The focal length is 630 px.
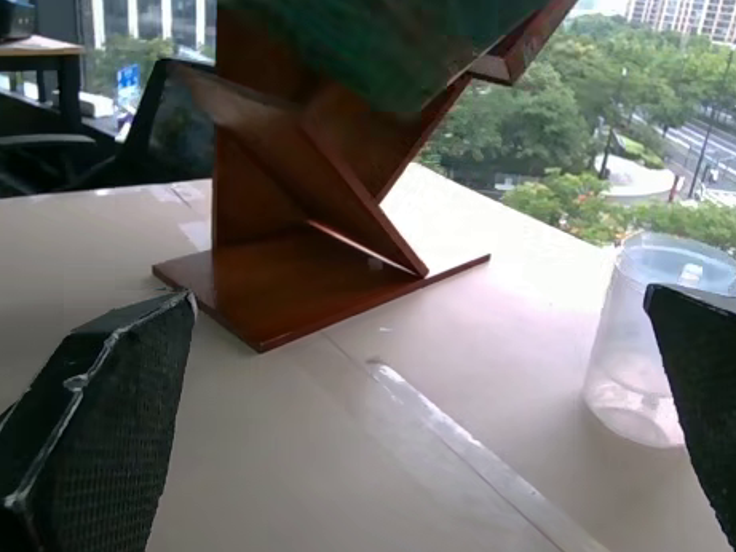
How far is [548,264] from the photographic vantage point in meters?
0.64

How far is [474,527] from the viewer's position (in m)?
0.32

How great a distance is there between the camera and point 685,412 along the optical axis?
91 millimetres

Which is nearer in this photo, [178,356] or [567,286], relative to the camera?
[178,356]

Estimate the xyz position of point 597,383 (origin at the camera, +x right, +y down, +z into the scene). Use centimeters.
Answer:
(14.5, 6.7, 40.0)

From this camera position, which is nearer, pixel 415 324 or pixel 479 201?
pixel 415 324

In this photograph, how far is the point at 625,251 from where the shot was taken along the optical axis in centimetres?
38.3

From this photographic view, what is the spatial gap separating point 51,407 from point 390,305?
451mm

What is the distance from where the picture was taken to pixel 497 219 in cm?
73.3

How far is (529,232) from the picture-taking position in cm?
71.1

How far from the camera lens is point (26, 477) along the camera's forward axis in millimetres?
59

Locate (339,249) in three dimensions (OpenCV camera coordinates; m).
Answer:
(-0.026, -0.025, 0.579)

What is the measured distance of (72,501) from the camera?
0.07 metres

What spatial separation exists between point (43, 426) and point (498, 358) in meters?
0.42

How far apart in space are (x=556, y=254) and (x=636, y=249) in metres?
0.28

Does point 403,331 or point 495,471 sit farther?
point 403,331

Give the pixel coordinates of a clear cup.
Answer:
(629,343)

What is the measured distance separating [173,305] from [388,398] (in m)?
0.32
